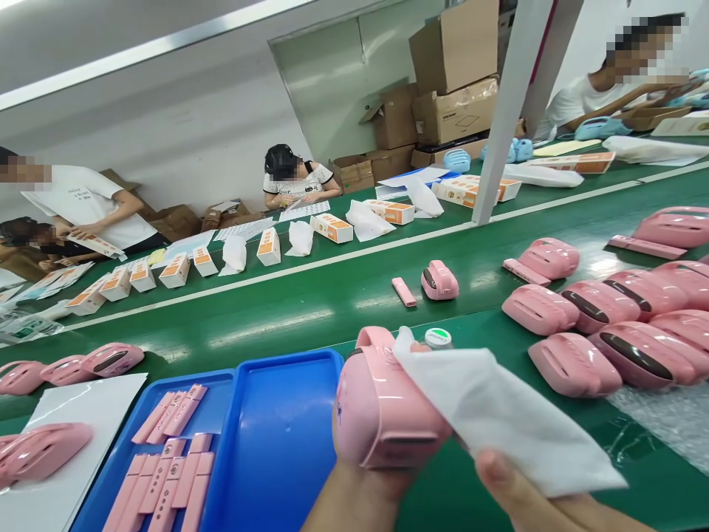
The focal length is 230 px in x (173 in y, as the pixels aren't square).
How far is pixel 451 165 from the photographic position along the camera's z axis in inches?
53.67

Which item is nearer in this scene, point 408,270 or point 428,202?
point 408,270

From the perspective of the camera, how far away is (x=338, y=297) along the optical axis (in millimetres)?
708

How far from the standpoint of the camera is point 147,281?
94.0 cm

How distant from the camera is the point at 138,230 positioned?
53.77 inches

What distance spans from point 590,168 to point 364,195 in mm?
2257

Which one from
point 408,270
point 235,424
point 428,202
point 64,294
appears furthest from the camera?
point 64,294

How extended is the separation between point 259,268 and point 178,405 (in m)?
0.633

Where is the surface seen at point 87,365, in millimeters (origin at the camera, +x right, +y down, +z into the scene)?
(-787, 393, 569)

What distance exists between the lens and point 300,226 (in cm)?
104.8

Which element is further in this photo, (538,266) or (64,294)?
(64,294)

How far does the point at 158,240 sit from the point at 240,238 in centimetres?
91.3

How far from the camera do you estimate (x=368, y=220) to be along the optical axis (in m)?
1.022

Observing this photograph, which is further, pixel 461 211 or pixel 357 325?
pixel 461 211

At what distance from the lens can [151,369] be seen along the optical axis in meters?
0.613

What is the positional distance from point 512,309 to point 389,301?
0.271 meters

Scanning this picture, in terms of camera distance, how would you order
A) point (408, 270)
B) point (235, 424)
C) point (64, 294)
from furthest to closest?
point (64, 294) > point (408, 270) > point (235, 424)

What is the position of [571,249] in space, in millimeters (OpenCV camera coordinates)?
(497, -51, 623)

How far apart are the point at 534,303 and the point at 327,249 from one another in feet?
2.276

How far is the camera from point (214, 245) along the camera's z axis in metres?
1.204

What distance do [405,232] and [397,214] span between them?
10.6 cm

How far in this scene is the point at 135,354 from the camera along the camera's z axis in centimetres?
62.2

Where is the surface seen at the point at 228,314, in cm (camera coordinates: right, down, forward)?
(-43.2, 21.9, 73.5)
